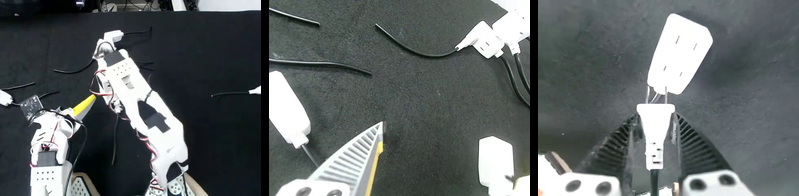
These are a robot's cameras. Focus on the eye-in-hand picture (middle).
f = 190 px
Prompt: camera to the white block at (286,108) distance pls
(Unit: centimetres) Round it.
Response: 13 centimetres

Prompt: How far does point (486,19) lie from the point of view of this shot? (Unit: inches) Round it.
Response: 13 inches

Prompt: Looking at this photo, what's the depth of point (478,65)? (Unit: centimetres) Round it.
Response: 27 centimetres

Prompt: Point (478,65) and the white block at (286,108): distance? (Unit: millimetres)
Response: 244 millimetres

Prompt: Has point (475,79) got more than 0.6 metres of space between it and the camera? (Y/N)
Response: N

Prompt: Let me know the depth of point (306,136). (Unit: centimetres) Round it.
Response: 15 centimetres

